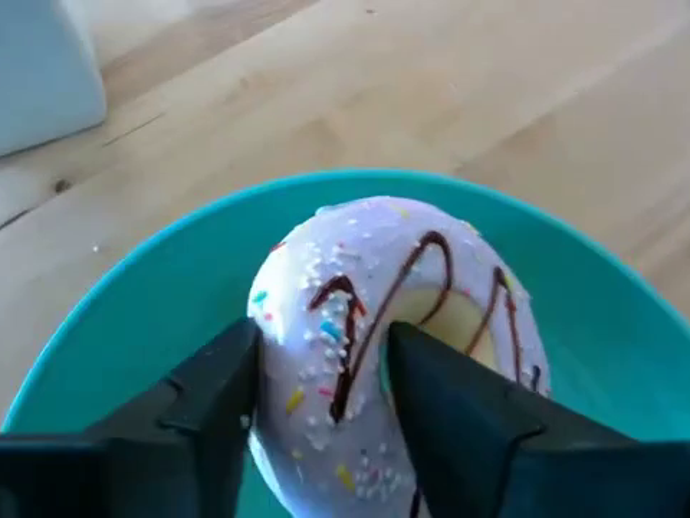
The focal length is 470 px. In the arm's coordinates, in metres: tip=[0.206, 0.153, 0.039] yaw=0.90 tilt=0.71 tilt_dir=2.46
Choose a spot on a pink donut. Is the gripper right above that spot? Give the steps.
Pink donut: at (380, 256)
Going straight down, the gripper lands at: (332, 345)
Gap right in the image ≈ 0.010 m
Gap up in the image ≈ 0.015 m
Image right, in the arm's axes = (cos(yaw), sin(yaw)) = (cos(0.90), sin(0.90)) = (0.622, 0.783)
Image up, in the arm's axes = (-sin(yaw), cos(yaw)) = (-0.783, 0.622)
Move = gap right × image right + gap up × image up = 0.010 × (0.622, 0.783) + 0.015 × (-0.783, 0.622) = (-0.006, 0.017) m
Target = tip + move = (0.206, 0.153) + (-0.006, 0.017) = (0.200, 0.170) m
Distance to move = √((-0.006)² + 0.017²) = 0.018 m
Lined up (within 0.02 m)? 0.018 < 0.02, so yes
